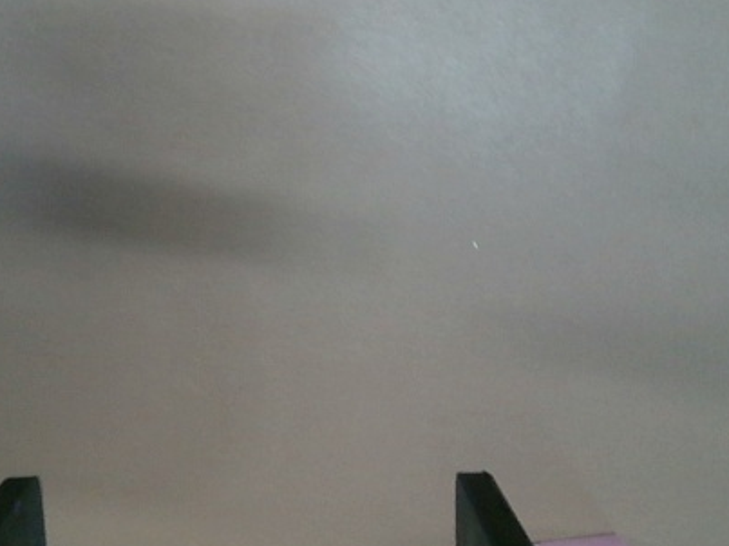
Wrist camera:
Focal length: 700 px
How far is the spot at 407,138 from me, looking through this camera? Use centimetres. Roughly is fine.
Close to 36cm.
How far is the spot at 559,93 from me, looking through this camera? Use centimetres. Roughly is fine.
Close to 36cm.
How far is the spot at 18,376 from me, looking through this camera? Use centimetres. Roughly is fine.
Close to 38cm.
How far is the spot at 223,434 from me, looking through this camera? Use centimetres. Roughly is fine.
Close to 40cm.
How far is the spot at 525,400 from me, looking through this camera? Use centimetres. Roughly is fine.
Close to 42cm.
